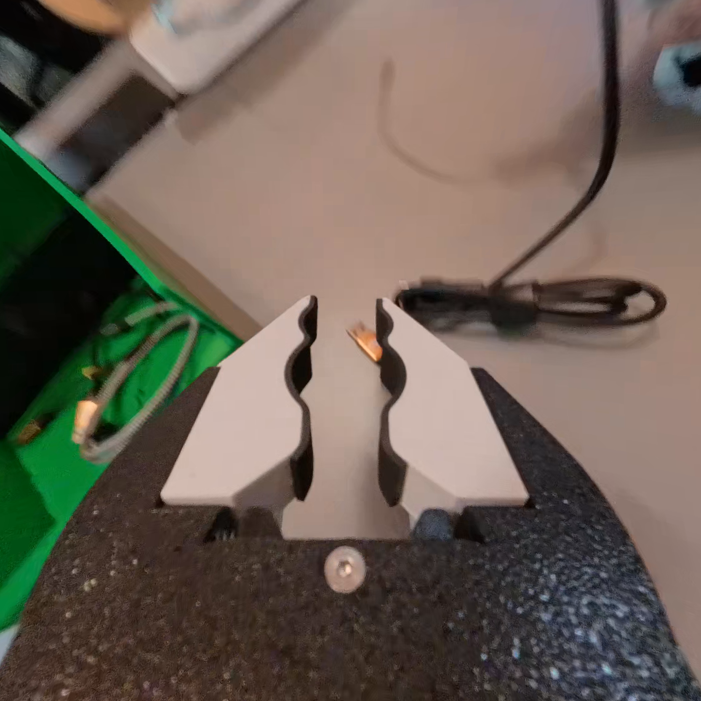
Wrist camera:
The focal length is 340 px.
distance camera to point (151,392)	25.3 cm
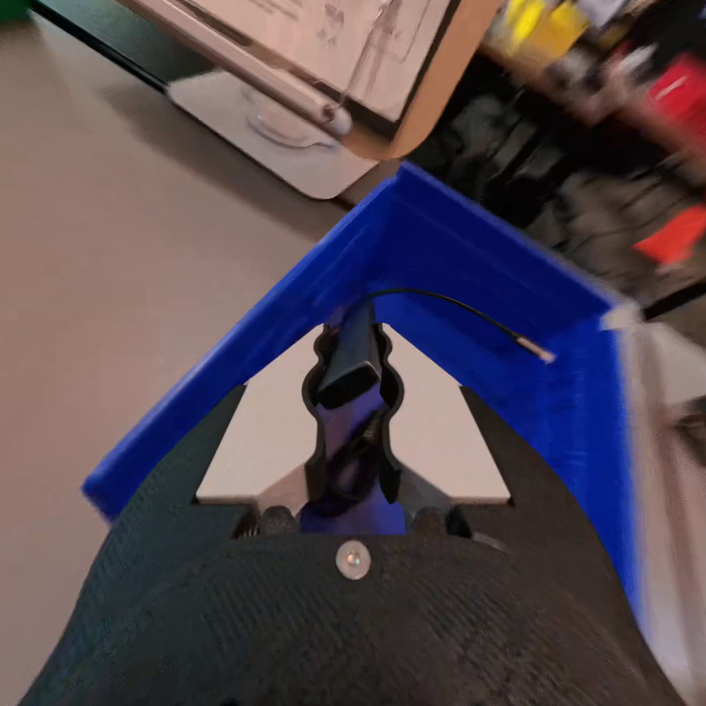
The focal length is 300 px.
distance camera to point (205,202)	28.8 cm
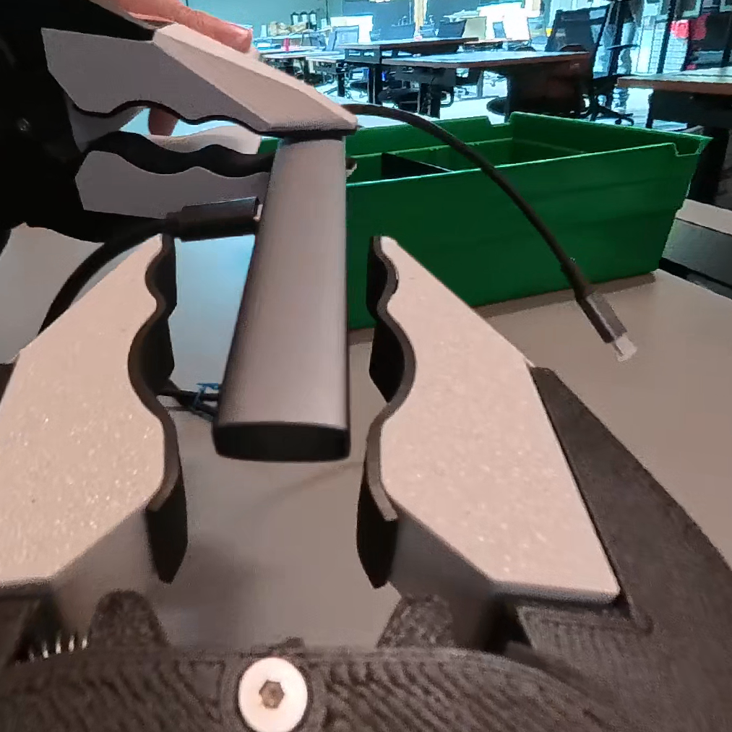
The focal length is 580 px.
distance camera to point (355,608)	21.6 cm
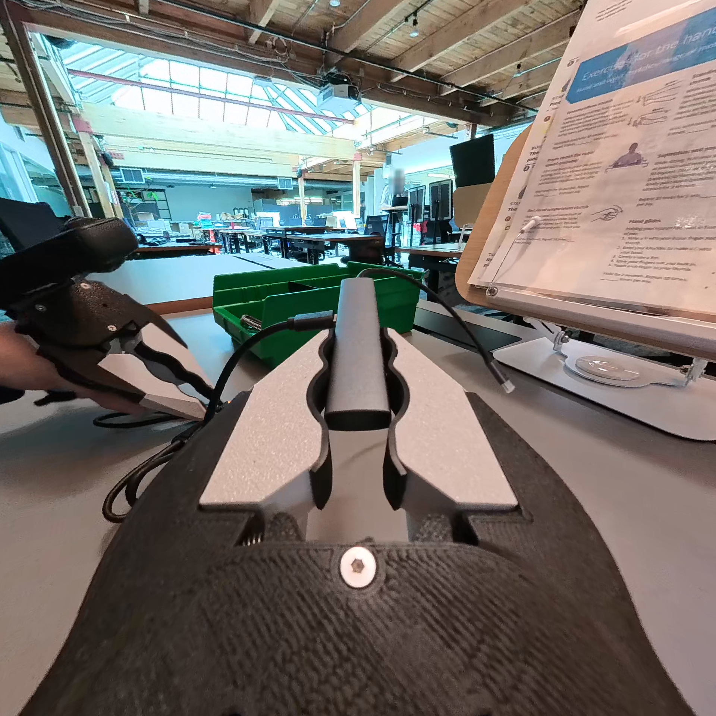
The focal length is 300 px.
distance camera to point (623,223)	27.5 cm
